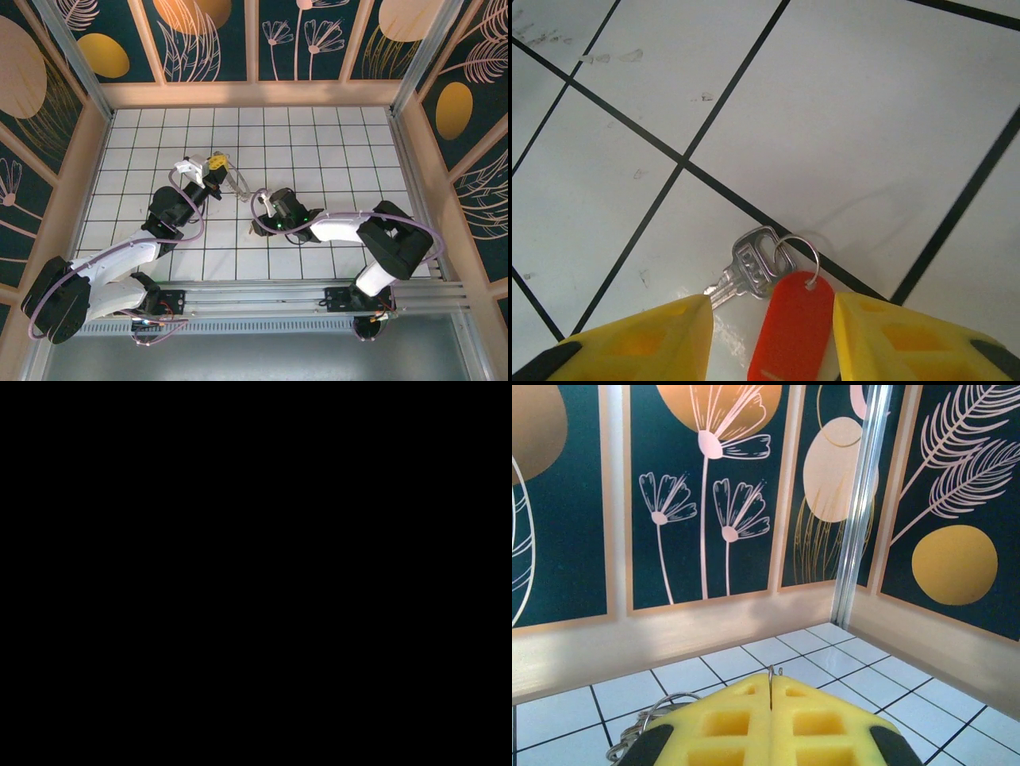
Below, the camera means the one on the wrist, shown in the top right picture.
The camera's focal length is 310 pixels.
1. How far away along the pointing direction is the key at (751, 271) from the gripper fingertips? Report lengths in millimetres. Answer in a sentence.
Moving straight along its axis, the tool tip reaches the level of the key at (751, 271) after 24 mm.
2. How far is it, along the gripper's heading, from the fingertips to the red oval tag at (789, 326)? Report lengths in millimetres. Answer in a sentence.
The approach-axis offset between the TCP and the red oval tag at (789, 326) is 7 mm.
